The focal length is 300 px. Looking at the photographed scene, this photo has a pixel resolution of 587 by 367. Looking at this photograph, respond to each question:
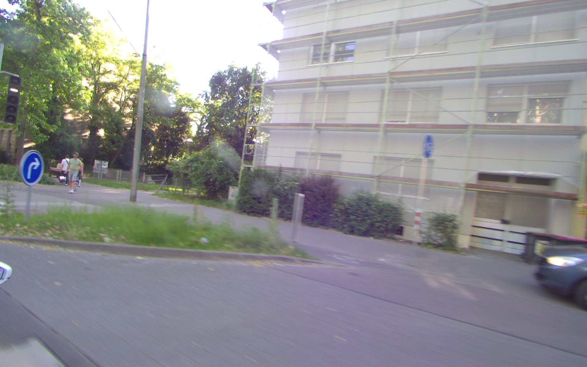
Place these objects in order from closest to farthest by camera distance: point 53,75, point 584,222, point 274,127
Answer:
1. point 584,222
2. point 274,127
3. point 53,75

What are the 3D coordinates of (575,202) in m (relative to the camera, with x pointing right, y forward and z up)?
(8.93, 9.60, -0.33)

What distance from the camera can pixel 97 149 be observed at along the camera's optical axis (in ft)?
105

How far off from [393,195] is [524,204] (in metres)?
4.66

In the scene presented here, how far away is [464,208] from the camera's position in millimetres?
11223

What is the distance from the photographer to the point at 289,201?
46.1 ft

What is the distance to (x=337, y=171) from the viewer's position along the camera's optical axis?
45.6ft

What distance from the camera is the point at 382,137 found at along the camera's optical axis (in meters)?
12.0

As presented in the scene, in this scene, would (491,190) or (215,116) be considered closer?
(491,190)

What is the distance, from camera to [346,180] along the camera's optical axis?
1341 cm

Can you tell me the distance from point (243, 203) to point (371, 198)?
18.7 feet

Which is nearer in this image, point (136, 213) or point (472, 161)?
point (136, 213)

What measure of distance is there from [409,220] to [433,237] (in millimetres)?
1376

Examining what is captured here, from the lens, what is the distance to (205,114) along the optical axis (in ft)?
130

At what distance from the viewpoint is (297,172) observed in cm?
1387

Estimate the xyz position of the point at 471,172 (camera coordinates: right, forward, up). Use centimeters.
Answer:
(644, 1101, 66)

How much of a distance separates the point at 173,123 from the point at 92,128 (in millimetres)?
9293

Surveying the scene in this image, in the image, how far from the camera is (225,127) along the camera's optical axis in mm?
31587

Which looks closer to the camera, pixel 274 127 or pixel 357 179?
pixel 357 179

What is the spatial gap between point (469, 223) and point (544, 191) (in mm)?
2771

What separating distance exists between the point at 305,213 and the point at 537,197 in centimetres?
796

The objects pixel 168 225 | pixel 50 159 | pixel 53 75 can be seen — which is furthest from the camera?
pixel 50 159

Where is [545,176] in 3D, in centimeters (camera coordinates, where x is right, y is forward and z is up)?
(784, 944, 46)
